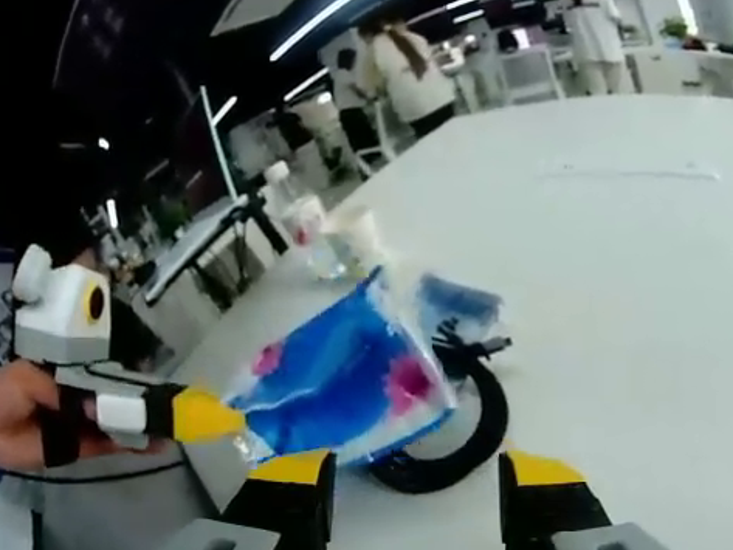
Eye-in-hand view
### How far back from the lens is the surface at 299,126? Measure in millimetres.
4012

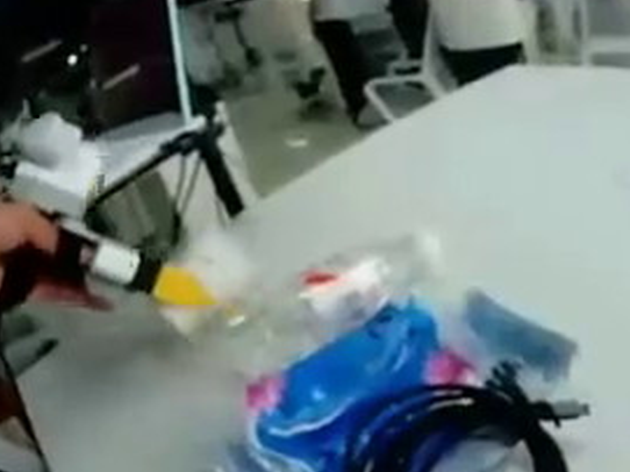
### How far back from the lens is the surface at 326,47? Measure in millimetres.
3508

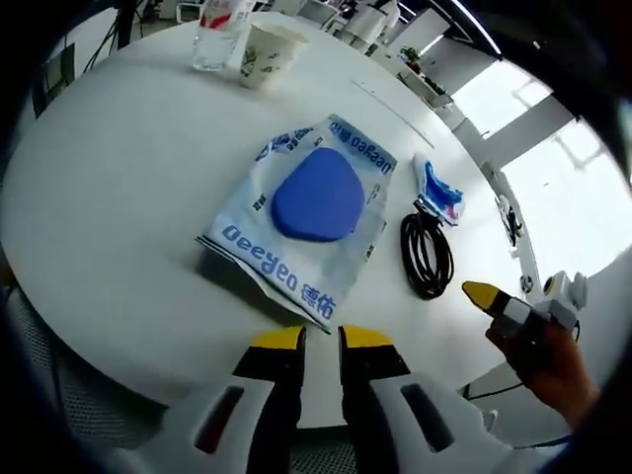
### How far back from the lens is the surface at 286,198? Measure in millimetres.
157

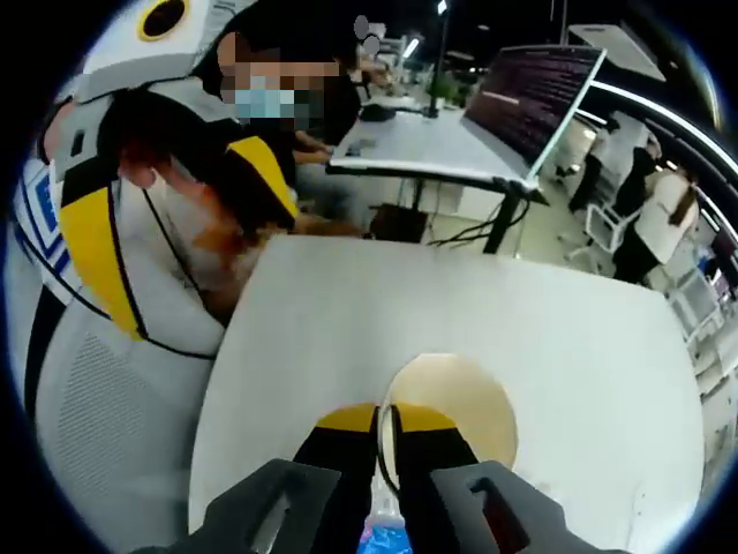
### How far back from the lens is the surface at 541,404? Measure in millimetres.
213

